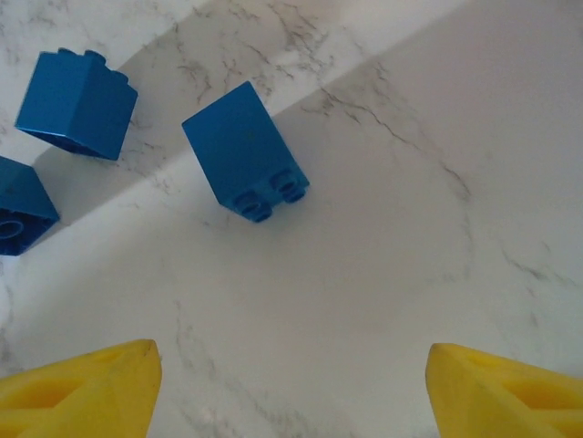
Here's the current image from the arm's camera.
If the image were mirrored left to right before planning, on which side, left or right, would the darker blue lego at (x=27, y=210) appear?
right
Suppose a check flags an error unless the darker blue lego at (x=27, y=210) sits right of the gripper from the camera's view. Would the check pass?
no
